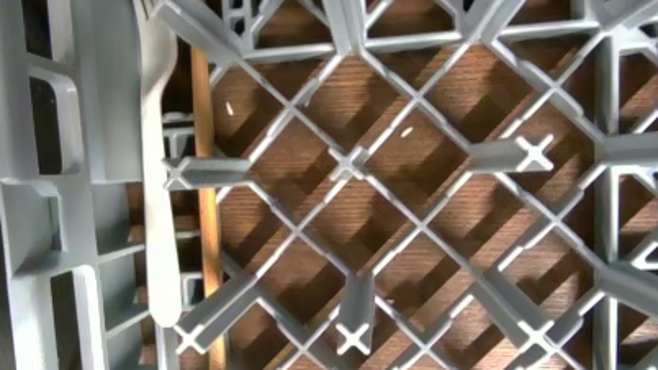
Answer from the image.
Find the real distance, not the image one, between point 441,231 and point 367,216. Approximately 3.4 centimetres.
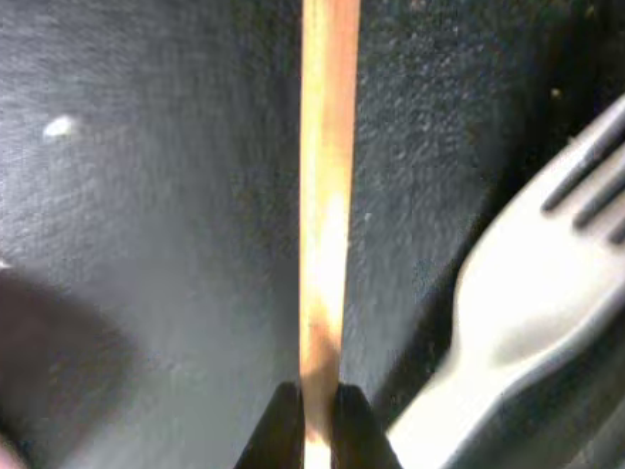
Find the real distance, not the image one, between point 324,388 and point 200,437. Approximately 6.5 centimetres.
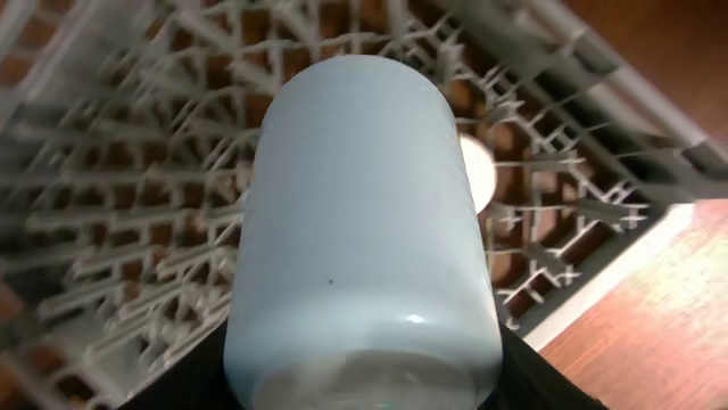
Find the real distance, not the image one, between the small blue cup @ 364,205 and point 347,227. Approximately 0.6 centimetres.
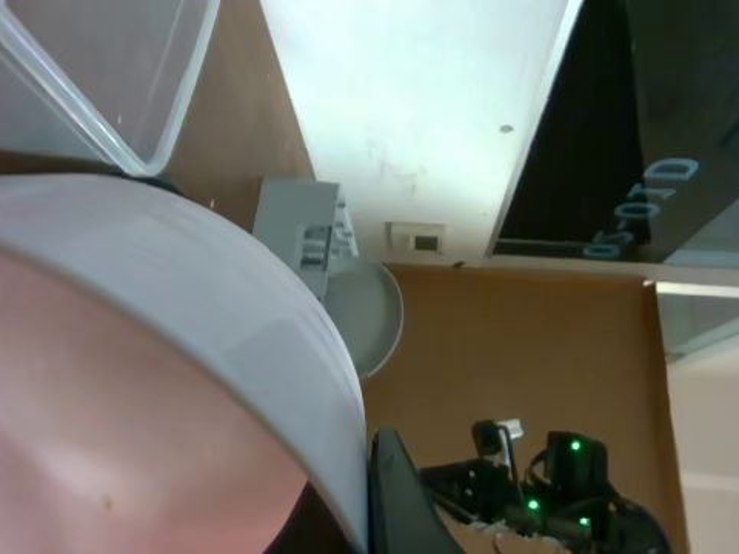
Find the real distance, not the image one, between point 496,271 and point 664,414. Approximately 46.0 centimetres.
